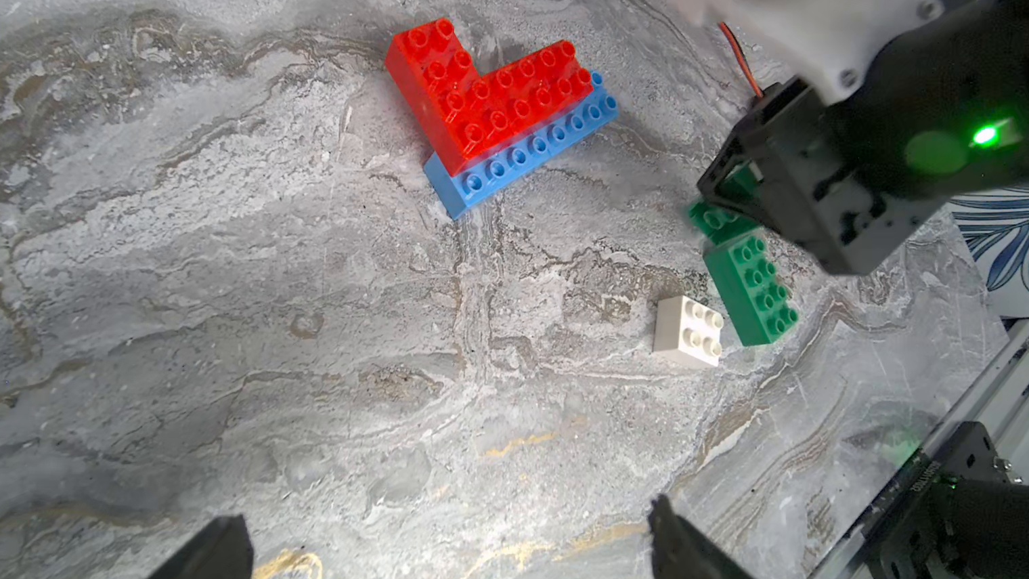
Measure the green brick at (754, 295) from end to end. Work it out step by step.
Actual span ≈ 6.5 cm
Edges: (728, 243), (776, 339)
Span in pixels = √((776 − 728)² + (339 − 243)²) = 107 px
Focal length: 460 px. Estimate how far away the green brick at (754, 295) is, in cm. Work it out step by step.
Depth = focal length × actual span / span in pixels = 460 × 6.5 / 107 = 27.9 cm
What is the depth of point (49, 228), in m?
0.174
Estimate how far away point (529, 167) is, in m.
0.243
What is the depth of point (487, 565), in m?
0.213
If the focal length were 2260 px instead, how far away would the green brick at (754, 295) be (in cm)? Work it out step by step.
Depth = focal length × actual span / span in pixels = 2260 × 6.5 / 107 = 137.3 cm
